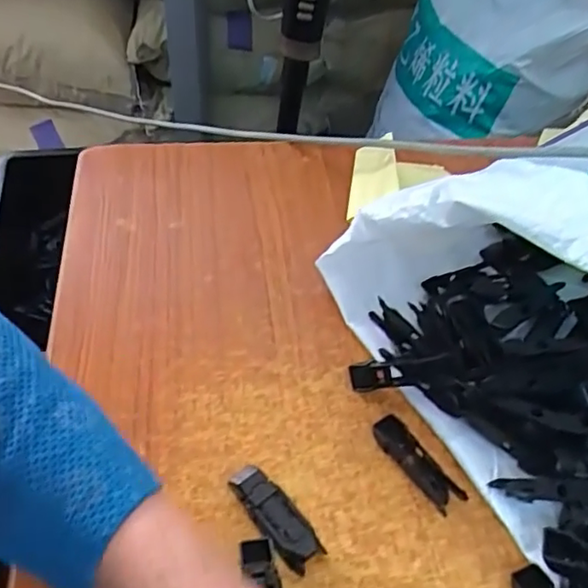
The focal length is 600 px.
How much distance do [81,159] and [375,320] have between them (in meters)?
0.318

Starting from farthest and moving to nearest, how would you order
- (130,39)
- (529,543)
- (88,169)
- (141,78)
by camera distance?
(141,78), (130,39), (88,169), (529,543)

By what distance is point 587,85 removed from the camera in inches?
29.40

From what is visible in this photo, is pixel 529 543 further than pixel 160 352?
No

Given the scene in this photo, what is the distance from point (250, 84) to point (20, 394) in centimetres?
114.7

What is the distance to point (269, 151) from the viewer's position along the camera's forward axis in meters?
0.581

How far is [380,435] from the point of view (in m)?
0.382

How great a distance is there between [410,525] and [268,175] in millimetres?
324

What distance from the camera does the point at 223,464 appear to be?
1.210ft

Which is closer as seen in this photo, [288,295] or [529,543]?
[529,543]

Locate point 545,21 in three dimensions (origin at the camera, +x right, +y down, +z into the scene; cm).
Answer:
(31.7, -34.3, 75.2)

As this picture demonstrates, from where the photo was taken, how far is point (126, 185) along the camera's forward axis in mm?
523

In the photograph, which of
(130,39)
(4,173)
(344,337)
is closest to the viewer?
(344,337)

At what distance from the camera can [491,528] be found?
1.160 ft

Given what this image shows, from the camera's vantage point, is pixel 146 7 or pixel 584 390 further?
pixel 146 7

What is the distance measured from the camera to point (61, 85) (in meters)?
1.192

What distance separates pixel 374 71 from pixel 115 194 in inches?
36.30

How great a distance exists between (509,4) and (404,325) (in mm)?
623

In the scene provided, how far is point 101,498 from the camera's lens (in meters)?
0.229

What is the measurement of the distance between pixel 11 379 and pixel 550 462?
31.2 centimetres

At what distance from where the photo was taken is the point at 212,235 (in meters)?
0.494

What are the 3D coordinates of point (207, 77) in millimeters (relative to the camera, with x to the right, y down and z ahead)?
(-187, -470, 1297)

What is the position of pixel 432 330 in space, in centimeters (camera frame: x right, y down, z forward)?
(9.7, 2.6, 42.0)
